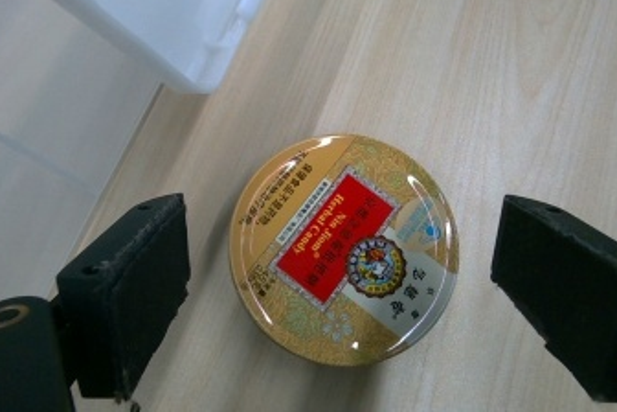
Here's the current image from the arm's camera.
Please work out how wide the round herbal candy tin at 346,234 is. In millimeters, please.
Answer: 69 millimeters
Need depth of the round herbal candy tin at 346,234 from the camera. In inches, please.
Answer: 4.8 inches
